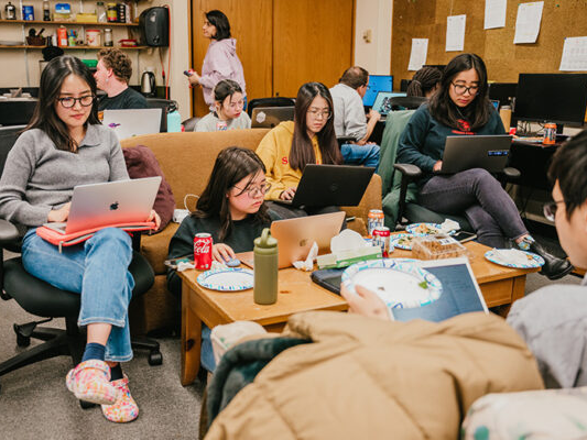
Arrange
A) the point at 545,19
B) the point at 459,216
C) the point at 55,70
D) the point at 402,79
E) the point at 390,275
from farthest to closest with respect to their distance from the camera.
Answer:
the point at 402,79
the point at 545,19
the point at 459,216
the point at 55,70
the point at 390,275

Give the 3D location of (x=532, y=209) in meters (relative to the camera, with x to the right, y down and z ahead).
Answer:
(1.86, -0.08, 4.57)

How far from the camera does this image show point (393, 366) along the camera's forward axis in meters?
0.63

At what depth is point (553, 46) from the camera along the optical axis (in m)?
4.36

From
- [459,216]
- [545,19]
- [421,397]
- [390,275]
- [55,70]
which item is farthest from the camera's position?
[545,19]

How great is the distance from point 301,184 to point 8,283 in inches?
47.2

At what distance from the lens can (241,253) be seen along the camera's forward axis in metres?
2.13

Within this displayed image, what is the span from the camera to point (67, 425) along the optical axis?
1.85 m

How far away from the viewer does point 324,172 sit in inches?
97.4

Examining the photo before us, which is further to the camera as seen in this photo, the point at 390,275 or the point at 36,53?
the point at 36,53

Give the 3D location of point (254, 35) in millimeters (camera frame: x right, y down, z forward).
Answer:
(-409, -1954, 6135)

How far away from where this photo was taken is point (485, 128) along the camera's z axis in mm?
3131

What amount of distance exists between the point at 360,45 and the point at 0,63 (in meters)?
3.78

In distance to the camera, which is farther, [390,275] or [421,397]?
[390,275]

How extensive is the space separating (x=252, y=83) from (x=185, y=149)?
11.8 ft

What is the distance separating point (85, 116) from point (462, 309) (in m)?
1.51

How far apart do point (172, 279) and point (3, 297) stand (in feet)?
1.91

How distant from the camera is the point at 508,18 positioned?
471 centimetres

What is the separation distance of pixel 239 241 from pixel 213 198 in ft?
0.64

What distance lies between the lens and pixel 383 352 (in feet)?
2.14

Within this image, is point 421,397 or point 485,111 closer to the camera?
point 421,397

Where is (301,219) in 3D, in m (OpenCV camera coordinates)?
(0.03, 0.00, 1.92)

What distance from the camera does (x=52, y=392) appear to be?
2044 millimetres
